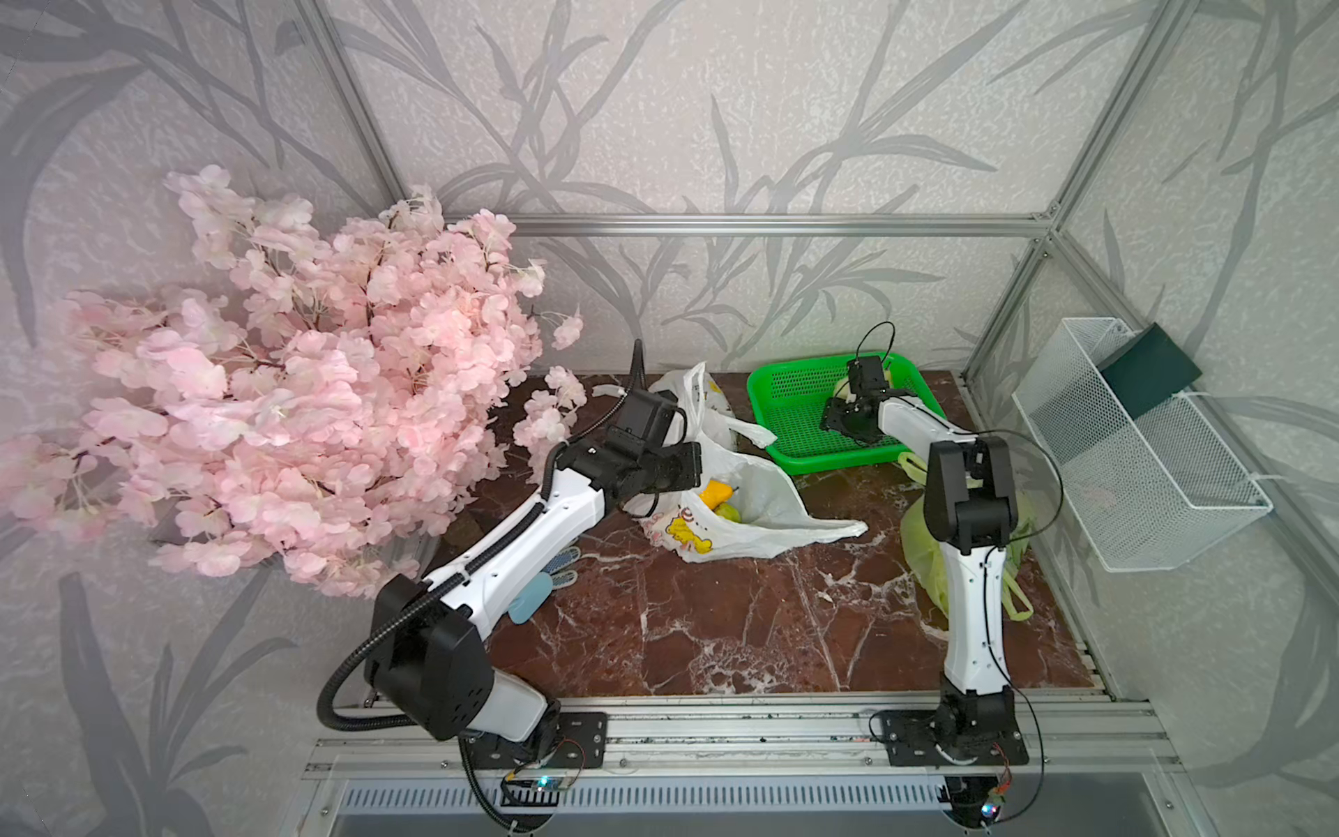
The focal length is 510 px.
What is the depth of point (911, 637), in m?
0.850
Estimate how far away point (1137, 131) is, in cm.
80.3
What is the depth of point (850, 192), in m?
0.941
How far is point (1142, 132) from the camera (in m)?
0.794
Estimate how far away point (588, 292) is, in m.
1.101
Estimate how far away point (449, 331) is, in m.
0.557
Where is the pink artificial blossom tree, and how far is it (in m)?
(320, 397), 0.427 m
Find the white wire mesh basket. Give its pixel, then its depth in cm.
(1160, 498), 62.1 cm
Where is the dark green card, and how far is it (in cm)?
(1143, 374), 74.4 cm
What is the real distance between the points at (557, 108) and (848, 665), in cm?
101.1
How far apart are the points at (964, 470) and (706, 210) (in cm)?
64.2
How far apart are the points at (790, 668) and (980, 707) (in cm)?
27.4
